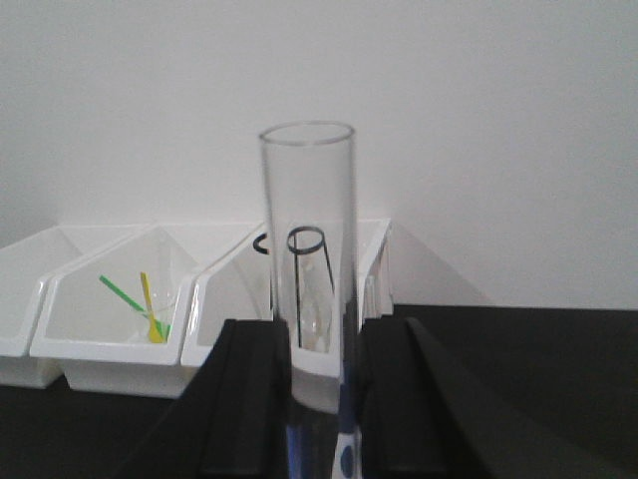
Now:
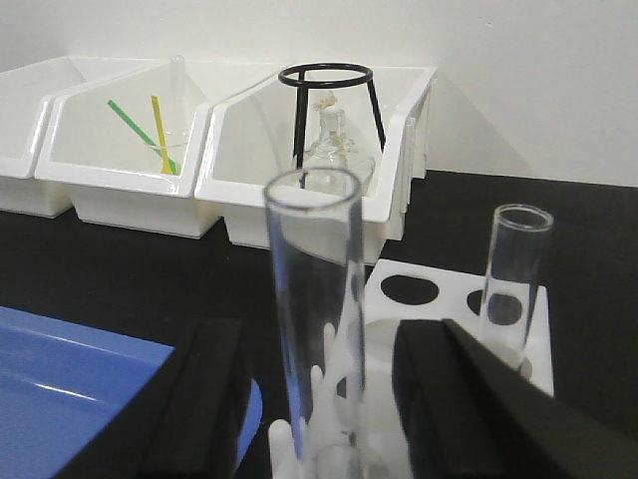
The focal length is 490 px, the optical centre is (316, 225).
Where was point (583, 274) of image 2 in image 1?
[541, 406]
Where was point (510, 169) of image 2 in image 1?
[469, 299]
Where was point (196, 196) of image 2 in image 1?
[182, 363]
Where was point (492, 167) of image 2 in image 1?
[453, 299]
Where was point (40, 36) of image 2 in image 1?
[34, 210]
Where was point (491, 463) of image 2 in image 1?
on the gripper
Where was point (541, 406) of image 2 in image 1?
on the gripper
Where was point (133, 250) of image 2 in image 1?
[122, 419]
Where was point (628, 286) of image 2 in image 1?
[581, 416]
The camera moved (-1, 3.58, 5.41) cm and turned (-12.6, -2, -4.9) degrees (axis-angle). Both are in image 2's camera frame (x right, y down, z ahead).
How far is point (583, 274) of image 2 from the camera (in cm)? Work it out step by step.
Same point in image 1: (541, 406)
Lens distortion: small
Without the rotation = (541, 406) rotated by (12.6, 2, 4.9) degrees = (537, 311)
Parallax in x = 537 - 583 = -46 px
Pixels from centre = 537 - 316 = 221 px
Depth = (focal length · move right - pixels from centre · move ahead) / parallax = (490 · (-1) - 221 · 5.41) / (-46) = (-490 - 1195.61) / (-46) = -1685.61 / (-46) = 36.6 cm
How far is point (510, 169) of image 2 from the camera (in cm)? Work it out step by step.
Same point in image 1: (469, 299)
Lens distortion: small
Without the rotation = (469, 299) rotated by (12.6, 2, 4.9) degrees = (484, 204)
Parallax in y = 204 - 169 = 35 px
Pixels from centre = 204 - 225 = -21 px
Depth = (focal length · move down - pixels from centre · move ahead) / parallax = (490 · 3.58 - (-21) · 5.41) / 35 = (1754.2 - (-113.61)) / 35 = 1867.81 / 35 = 53.4 cm
